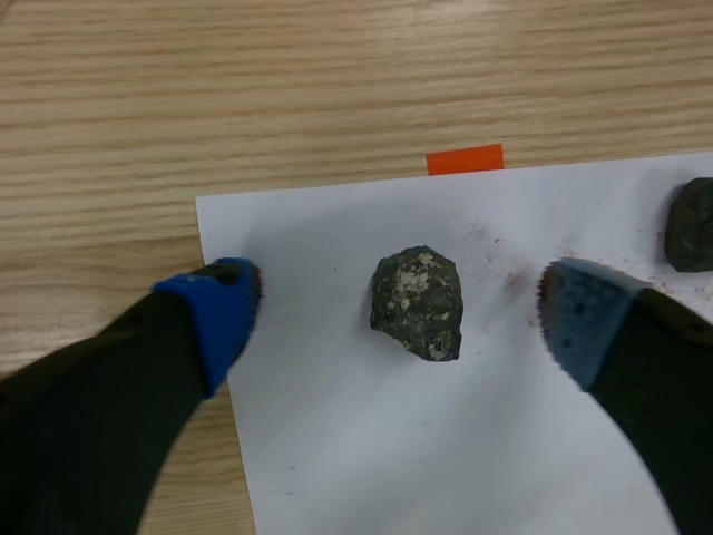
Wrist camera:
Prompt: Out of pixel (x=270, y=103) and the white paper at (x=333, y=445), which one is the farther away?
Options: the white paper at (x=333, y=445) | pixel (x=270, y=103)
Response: the white paper at (x=333, y=445)

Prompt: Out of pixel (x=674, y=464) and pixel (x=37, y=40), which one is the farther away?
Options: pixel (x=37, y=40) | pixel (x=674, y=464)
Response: pixel (x=37, y=40)

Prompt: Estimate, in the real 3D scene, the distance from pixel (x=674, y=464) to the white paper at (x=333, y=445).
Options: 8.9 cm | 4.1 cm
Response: 8.9 cm

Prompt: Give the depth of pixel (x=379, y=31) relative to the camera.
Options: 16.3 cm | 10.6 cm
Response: 10.6 cm

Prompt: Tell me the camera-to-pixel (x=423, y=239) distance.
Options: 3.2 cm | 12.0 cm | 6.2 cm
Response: 12.0 cm

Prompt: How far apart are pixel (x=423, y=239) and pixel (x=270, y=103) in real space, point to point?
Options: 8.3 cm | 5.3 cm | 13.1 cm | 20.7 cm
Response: 5.3 cm

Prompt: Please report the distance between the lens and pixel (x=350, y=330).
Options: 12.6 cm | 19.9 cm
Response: 12.6 cm

